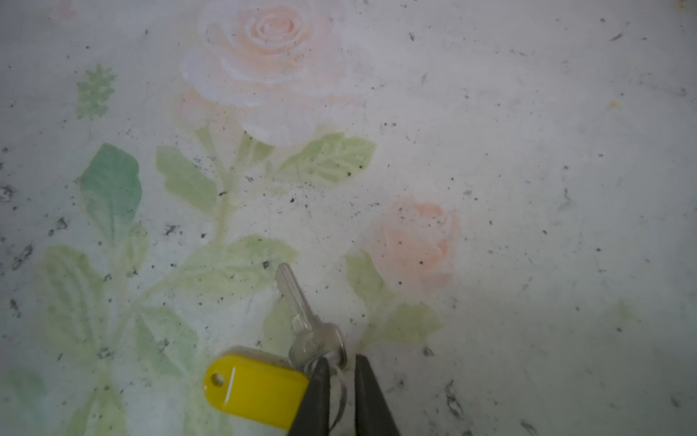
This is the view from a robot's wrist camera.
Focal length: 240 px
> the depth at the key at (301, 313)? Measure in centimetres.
11.6cm.
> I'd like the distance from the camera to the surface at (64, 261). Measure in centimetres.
12.0cm.
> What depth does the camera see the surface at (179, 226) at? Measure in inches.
4.9in.
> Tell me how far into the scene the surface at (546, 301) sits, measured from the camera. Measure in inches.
4.7in.
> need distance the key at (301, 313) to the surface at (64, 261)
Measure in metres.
0.120m.
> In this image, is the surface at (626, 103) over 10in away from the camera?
Nope.
